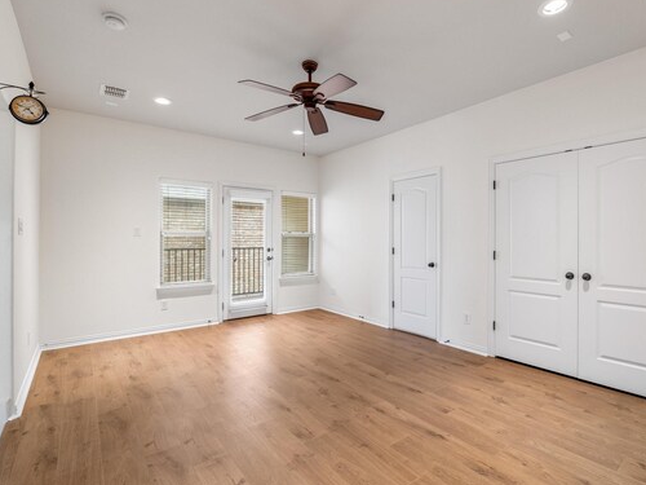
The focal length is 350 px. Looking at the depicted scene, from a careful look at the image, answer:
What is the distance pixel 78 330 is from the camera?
4.68 metres

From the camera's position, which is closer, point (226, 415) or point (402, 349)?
point (226, 415)

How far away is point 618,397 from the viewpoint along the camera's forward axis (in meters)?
2.77

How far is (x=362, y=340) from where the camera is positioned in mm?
4581

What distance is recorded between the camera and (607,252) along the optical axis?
2.93 m

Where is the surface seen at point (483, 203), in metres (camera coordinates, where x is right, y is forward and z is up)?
(1.88, 3.91, 0.45)

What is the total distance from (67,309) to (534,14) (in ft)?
18.8

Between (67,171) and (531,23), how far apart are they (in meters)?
5.24

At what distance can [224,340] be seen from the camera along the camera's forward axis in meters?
4.72

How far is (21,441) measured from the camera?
249cm

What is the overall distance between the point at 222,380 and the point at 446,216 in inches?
124

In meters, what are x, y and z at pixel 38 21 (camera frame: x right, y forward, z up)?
(-2.05, 2.69, 1.61)

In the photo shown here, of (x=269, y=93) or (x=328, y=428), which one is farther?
(x=269, y=93)

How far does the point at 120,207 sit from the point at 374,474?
15.0 feet

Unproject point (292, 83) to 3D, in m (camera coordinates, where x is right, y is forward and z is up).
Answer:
(-0.29, 3.56, 1.62)

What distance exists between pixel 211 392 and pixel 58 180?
339 centimetres

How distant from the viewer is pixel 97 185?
4796 millimetres

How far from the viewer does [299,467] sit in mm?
2091

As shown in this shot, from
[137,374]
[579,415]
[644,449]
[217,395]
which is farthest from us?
[137,374]

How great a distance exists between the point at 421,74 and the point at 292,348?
3.35 meters

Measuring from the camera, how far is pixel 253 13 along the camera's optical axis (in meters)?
2.49

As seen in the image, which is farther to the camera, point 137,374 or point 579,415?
point 137,374

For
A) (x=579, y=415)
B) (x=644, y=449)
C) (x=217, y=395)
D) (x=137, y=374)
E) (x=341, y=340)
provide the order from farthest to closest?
(x=341, y=340), (x=137, y=374), (x=217, y=395), (x=579, y=415), (x=644, y=449)
